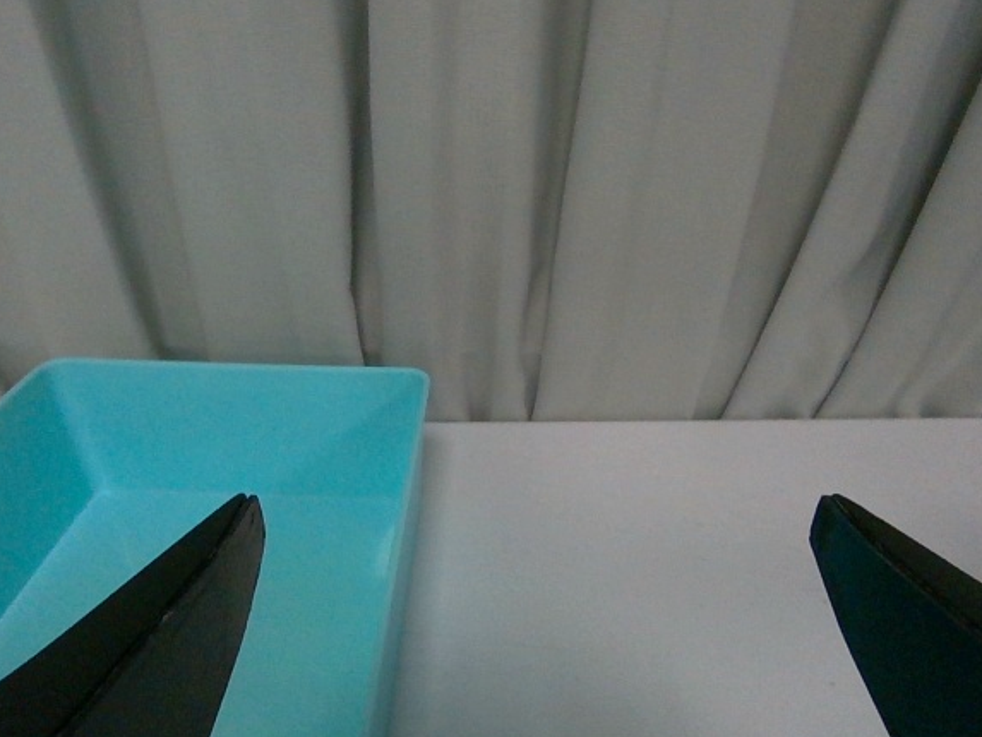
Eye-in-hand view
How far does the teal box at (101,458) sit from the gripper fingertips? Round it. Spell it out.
Forty-four centimetres.
